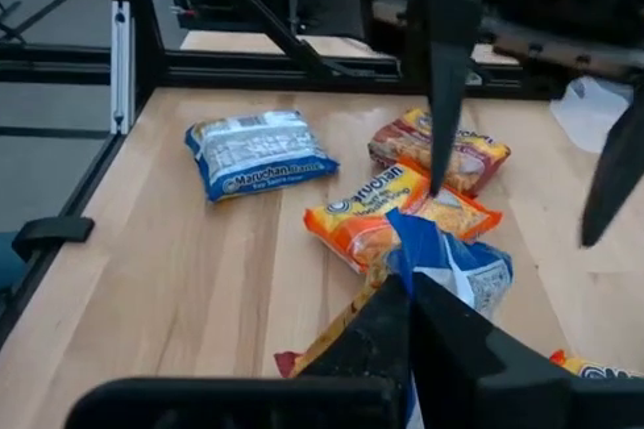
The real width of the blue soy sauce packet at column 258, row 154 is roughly 12 centimetres.
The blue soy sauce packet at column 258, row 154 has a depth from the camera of 41 centimetres.
